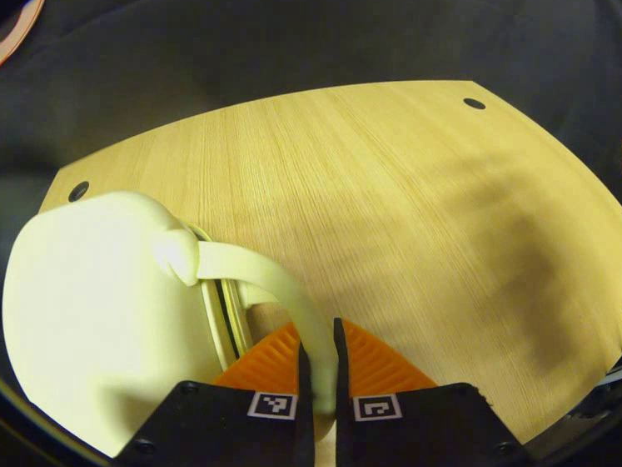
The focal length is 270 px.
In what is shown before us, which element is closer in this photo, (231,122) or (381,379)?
(381,379)

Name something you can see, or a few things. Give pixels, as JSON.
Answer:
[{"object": "wooden table", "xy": [393, 191]}]

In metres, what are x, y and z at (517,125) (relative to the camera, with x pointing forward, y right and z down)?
(0.350, 0.388, -0.225)

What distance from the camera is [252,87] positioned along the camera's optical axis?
41.1 cm

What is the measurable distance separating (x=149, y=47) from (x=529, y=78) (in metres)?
0.791

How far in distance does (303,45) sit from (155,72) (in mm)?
259

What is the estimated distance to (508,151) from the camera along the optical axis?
1.025 feet

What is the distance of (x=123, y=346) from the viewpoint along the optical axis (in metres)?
0.107

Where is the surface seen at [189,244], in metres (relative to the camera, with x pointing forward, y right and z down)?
(0.136, -0.067, 0.008)

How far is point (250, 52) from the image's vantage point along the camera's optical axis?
33.7 centimetres

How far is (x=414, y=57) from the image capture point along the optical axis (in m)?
0.398

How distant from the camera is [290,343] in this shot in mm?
113

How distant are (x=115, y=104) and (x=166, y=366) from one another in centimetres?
49.3

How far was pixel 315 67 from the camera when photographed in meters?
0.401

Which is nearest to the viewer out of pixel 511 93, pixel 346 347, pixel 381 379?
pixel 381 379

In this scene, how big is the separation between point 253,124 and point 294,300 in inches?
14.18

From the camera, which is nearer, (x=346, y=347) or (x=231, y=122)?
(x=346, y=347)

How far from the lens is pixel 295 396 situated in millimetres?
70
